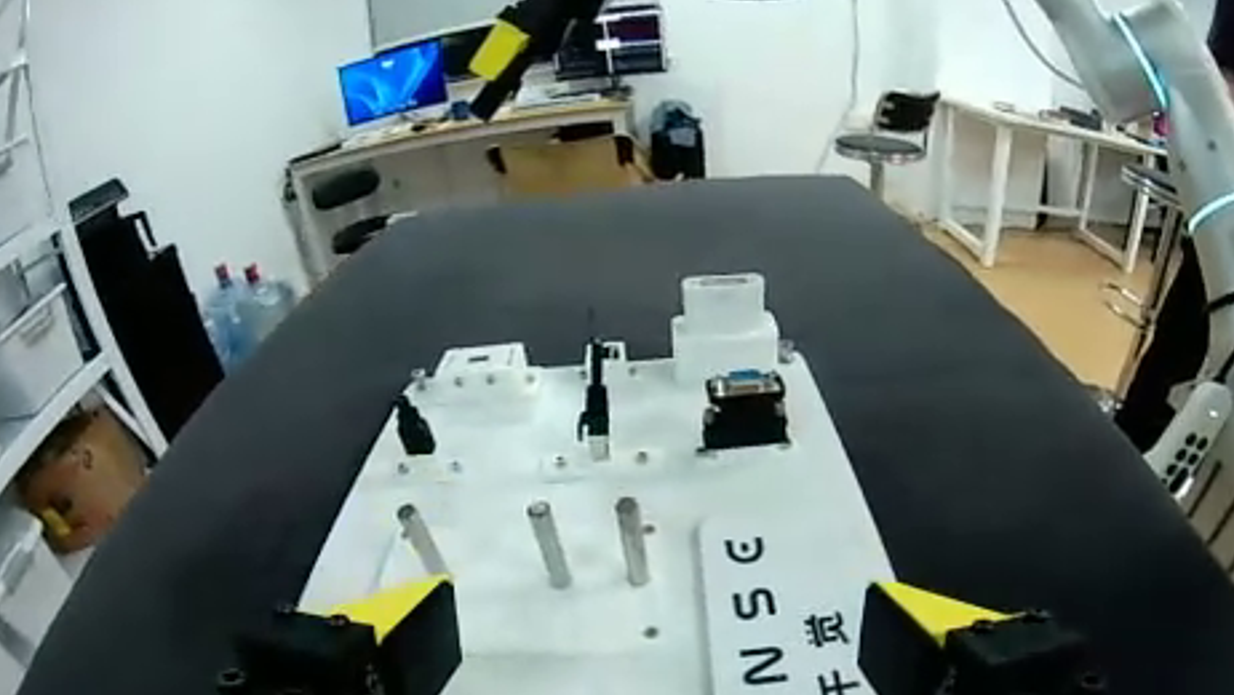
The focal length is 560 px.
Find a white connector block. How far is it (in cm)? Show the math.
Position in the image: (727, 330)
Edge pixels: (675, 332), (776, 326)
Apparent size = sqrt((776 - 675)^2 + (332 - 326)^2) = 101 px
Physical size ≈ 5.7 cm
Distance from the camera = focal length * physical size / apparent size = 560 * 5.7 / 101 = 31.6 cm
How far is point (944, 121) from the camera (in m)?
2.38
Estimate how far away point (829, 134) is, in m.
2.79
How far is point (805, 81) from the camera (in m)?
2.65
